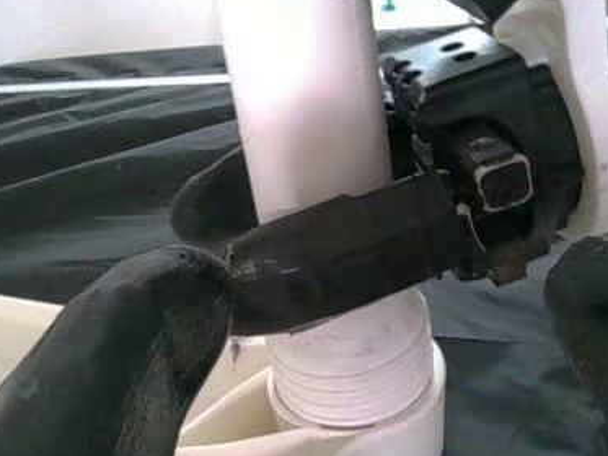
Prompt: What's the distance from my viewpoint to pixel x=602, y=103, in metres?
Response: 0.14 metres.

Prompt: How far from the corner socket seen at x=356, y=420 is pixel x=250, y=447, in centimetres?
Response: 3 centimetres.

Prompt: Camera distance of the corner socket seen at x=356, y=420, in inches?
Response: 8 inches.

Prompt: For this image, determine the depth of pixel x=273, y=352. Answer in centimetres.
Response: 21 centimetres.

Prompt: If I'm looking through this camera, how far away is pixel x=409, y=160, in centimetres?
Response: 17 centimetres.

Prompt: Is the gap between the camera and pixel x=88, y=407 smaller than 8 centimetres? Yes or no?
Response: Yes.

